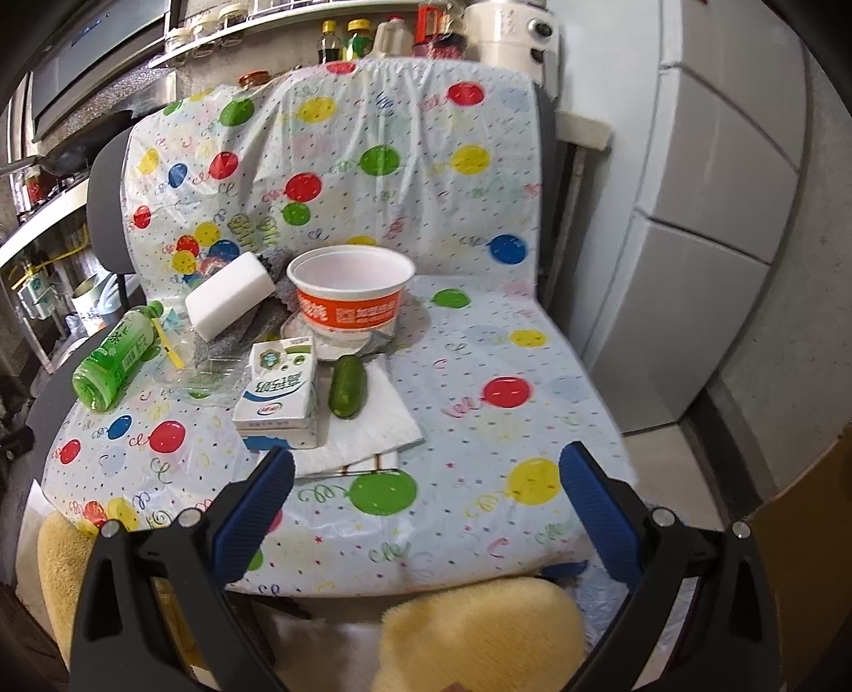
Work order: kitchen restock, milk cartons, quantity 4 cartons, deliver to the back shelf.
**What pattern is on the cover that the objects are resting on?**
Colourful balloons on white

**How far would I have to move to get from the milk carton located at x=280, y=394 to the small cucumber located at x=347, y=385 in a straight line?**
approx. 62 millimeters

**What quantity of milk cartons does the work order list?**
4 cartons

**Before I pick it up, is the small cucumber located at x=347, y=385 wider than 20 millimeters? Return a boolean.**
true

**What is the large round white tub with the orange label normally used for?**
It is normally used for holding food, such as a takeaway meal.

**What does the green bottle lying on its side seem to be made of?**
It seems to be made of plastic.

